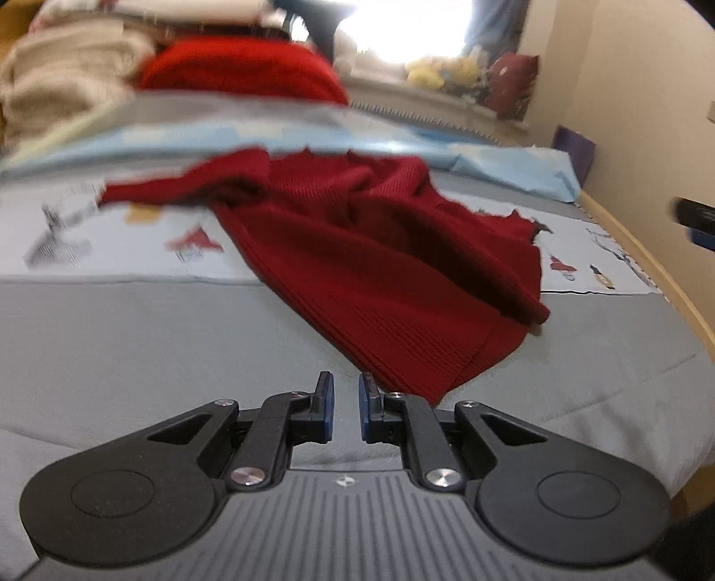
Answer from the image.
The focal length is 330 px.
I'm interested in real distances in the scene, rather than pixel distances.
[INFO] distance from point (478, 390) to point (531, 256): 275 millimetres
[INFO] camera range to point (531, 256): 438 millimetres
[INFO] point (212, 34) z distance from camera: 628 millimetres
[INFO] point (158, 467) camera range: 56 millimetres
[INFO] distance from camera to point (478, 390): 265 millimetres
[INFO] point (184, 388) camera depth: 217 millimetres
